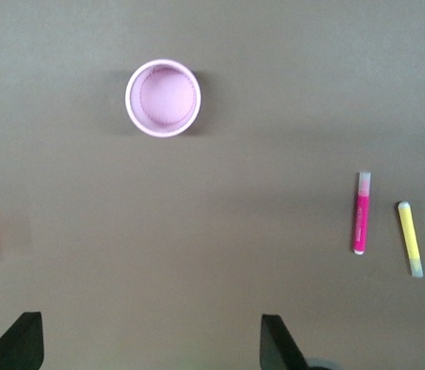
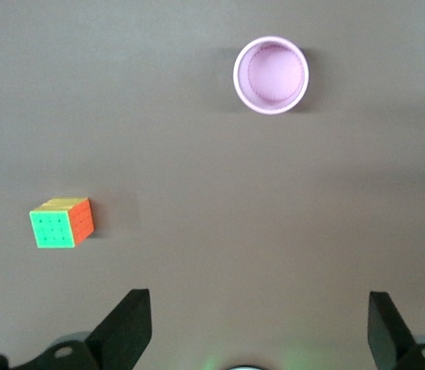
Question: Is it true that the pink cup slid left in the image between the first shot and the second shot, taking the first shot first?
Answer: no

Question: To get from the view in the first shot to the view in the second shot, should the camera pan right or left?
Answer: left

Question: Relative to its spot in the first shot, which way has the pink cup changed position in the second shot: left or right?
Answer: right

